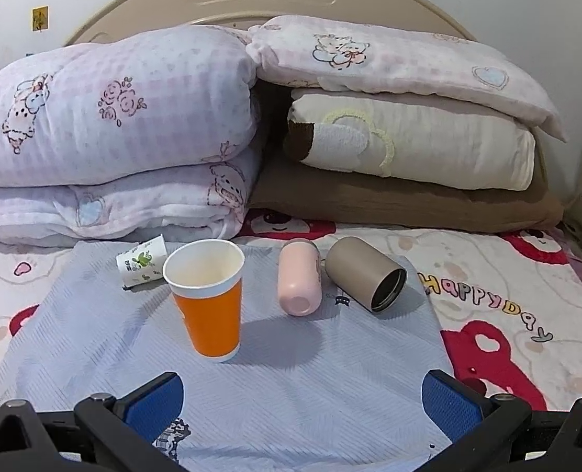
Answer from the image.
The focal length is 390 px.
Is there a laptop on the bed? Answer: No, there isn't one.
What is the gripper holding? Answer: The gripper isn't holding anything; its jaws are open.
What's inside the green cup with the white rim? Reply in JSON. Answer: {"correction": "The cup with the white rim is orange, not green", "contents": "none visible"}
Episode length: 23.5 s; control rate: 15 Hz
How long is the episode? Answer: The episode is 23.5 s long.
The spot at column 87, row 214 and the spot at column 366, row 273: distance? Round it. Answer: ~50 cm
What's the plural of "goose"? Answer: Geese
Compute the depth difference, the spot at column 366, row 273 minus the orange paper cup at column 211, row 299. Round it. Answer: ~13 cm
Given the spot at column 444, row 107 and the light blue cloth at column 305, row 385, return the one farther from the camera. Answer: the spot at column 444, row 107
